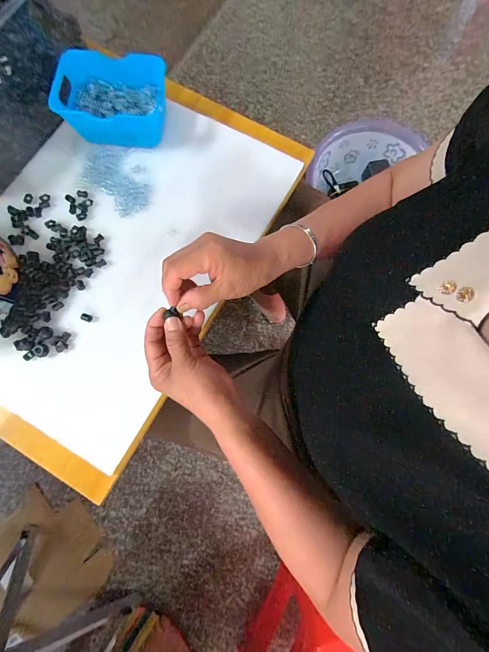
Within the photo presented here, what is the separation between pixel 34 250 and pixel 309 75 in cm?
117.3

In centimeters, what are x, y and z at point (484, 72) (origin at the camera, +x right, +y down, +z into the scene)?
(92.8, -98.5, 110.5)

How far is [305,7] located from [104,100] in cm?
116.0

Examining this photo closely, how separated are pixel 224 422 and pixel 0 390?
317mm

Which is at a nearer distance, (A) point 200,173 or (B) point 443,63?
(A) point 200,173

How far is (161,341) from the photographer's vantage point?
0.30 meters

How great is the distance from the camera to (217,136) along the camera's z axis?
1.422 feet

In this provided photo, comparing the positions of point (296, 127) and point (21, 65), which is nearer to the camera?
point (21, 65)

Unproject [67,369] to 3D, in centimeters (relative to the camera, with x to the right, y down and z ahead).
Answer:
(-24.0, 5.9, 38.1)

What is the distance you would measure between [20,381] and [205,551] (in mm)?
718

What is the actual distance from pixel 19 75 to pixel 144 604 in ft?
3.72

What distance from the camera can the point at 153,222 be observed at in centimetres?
41.4

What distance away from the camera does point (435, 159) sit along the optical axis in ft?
0.88

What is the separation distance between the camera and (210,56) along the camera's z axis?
101.9 cm

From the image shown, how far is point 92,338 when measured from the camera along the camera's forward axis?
1.282 ft

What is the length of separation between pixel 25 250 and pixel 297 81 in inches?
44.77

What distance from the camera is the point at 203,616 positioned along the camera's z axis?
77.4 cm

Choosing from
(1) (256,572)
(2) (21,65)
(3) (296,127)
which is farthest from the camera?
(3) (296,127)

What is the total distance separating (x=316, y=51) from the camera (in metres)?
1.05

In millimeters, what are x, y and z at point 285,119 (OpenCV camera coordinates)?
(149, -760, 1033)

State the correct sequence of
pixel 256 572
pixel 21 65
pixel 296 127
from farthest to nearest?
pixel 296 127 → pixel 256 572 → pixel 21 65

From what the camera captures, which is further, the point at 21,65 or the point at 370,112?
the point at 370,112

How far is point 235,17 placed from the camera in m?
1.04
